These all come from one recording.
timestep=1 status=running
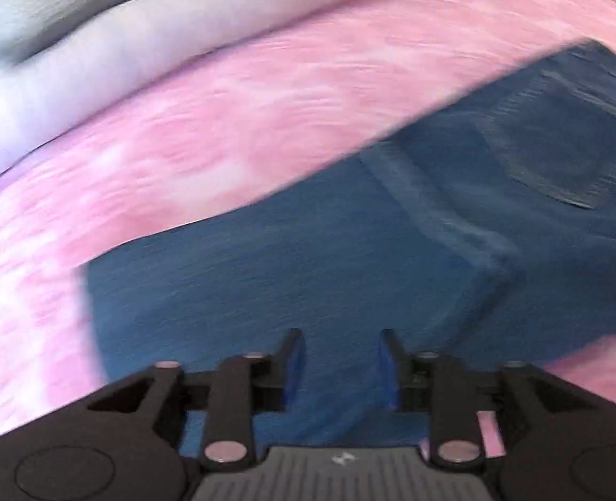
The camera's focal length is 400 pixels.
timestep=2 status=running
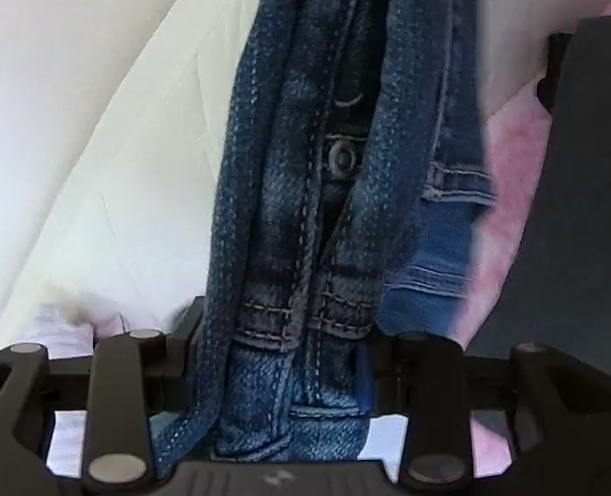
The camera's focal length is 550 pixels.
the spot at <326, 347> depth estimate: 11.8 cm
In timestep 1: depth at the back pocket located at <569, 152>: 30.7 cm
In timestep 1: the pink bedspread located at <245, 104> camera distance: 43.1 cm
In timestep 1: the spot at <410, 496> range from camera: 4.9 cm
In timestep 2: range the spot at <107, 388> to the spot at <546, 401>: 7.3 cm
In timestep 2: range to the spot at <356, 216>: 11.2 cm
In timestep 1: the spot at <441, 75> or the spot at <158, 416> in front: the spot at <158, 416>
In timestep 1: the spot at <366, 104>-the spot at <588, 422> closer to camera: the spot at <588, 422>
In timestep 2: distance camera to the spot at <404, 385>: 10.7 cm
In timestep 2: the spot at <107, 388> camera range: 8.7 cm
